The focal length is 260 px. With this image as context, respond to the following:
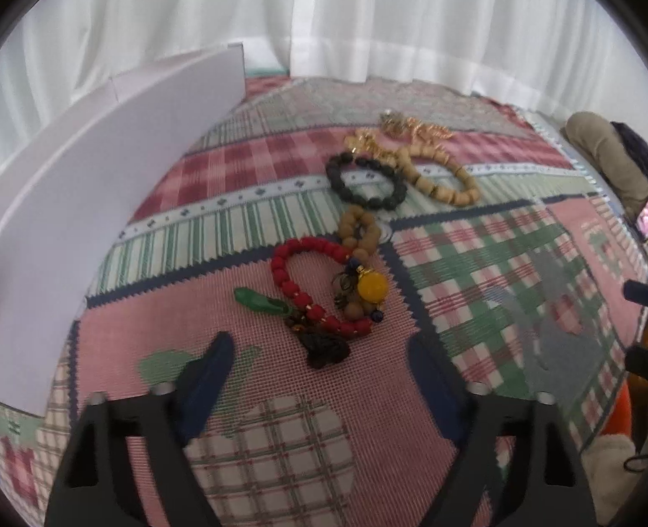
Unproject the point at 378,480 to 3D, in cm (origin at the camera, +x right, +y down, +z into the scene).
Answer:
(2.8, 10.8, 9.3)

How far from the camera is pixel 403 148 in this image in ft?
0.791

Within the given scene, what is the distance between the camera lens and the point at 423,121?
323 millimetres

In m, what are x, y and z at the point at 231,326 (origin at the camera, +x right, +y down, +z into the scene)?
(-0.053, 0.036, 0.140)

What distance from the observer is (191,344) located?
132mm

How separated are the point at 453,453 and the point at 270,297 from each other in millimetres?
140

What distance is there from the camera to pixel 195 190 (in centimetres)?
20.8

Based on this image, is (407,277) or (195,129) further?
(195,129)

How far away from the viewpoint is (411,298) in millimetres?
157

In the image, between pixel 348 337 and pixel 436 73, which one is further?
pixel 436 73

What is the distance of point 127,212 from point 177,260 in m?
0.085

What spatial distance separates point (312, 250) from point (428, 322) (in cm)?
8.8

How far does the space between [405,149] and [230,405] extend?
0.264 m

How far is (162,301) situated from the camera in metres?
0.146

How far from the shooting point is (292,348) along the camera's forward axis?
136 millimetres

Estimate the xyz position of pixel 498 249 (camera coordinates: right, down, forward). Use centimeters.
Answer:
(15.1, -1.2, 18.6)

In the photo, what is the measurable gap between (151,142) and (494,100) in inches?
30.27

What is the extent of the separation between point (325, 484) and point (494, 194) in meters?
0.296

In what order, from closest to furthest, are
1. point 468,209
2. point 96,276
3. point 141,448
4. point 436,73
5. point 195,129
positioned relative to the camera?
point 141,448 < point 96,276 < point 468,209 < point 195,129 < point 436,73

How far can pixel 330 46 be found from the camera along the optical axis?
0.358 m

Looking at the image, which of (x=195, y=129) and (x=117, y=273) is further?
(x=195, y=129)

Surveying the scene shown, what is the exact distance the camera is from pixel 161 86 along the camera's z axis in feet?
0.545

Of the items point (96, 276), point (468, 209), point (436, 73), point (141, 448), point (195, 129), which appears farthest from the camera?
point (436, 73)
